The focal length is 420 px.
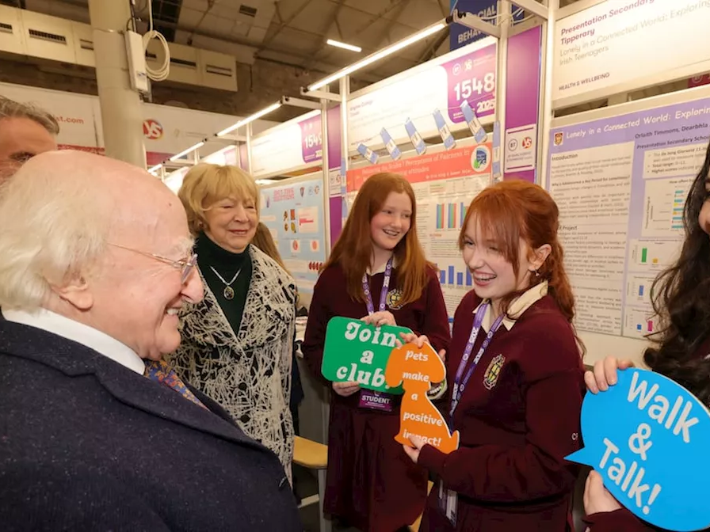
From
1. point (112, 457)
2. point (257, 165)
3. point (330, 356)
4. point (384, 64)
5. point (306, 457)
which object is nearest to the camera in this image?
point (112, 457)

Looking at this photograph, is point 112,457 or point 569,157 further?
point 569,157

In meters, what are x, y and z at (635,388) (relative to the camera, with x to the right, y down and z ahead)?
(0.54, 0.24, 0.76)

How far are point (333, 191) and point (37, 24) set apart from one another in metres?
7.23

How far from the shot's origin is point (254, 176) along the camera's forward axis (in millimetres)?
5204

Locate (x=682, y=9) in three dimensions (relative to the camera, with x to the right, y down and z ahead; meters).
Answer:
(1.33, -1.04, 1.58)

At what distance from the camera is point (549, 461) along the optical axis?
99 cm

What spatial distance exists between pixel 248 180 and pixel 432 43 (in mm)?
8395

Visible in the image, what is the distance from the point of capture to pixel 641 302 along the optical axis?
5.87ft

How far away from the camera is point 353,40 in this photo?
879 cm

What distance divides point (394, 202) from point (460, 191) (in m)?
0.94

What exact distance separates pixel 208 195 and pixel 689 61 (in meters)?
2.03

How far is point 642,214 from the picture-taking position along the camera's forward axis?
1754mm

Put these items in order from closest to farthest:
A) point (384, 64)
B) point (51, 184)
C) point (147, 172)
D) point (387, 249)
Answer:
point (51, 184), point (147, 172), point (387, 249), point (384, 64)

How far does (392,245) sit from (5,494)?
1.52 metres

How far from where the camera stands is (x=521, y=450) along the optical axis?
1060 mm

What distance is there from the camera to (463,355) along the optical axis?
133cm

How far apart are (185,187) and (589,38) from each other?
1998 millimetres

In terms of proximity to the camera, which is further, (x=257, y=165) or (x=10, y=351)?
(x=257, y=165)

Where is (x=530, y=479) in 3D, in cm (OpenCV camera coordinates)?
(44, 53, 101)

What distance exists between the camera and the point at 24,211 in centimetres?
75

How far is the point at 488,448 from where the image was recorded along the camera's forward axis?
110 centimetres

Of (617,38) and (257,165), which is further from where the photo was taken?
(257,165)
